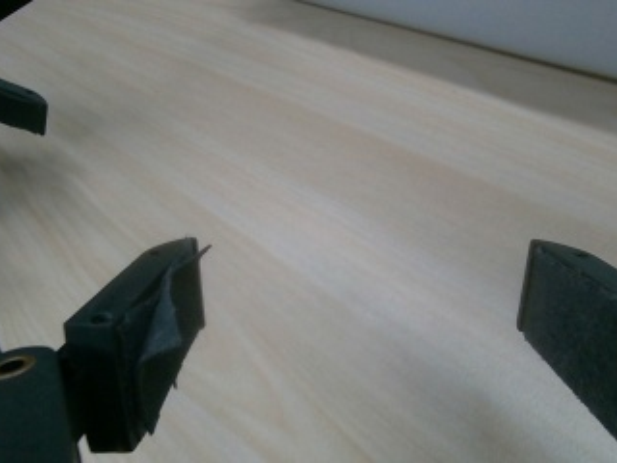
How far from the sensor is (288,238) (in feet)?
0.636

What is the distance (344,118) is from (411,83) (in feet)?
0.138

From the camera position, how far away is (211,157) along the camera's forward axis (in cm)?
23.7

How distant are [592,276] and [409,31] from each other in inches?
8.68

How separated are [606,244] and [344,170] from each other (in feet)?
0.374

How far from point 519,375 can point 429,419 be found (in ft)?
0.112

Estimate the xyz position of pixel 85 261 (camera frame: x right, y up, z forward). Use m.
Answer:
(-0.115, -0.015, 0.219)

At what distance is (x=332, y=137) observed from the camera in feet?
0.724

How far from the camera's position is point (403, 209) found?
7.30 inches

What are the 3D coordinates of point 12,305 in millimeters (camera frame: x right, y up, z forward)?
(-150, -38, 216)

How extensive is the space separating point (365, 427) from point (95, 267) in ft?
0.507

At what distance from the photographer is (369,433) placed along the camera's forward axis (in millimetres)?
142

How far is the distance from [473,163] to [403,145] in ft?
0.113

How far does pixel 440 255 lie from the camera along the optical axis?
169 mm

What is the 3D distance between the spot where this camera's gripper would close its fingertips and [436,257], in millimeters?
70

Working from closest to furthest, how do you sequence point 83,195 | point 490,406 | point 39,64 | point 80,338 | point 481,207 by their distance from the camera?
point 80,338, point 490,406, point 481,207, point 83,195, point 39,64

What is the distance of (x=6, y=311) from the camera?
21.5cm

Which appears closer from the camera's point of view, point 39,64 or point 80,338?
point 80,338

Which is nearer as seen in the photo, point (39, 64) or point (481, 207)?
point (481, 207)

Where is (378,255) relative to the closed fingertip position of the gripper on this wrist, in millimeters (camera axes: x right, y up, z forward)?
(18, -4, 65)

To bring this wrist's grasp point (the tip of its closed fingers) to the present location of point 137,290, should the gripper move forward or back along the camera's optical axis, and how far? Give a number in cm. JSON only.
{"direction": "back", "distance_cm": 3.7}

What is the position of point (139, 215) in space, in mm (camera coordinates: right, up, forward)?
(-90, 9, 226)

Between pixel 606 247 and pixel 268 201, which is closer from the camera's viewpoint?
pixel 606 247

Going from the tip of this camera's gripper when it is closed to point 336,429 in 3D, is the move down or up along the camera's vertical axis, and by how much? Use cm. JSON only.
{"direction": "down", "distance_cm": 6.2}

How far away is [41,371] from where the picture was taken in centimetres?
6.2

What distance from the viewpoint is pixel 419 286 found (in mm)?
165

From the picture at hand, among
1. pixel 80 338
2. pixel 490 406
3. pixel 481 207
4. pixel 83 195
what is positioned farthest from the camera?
pixel 83 195
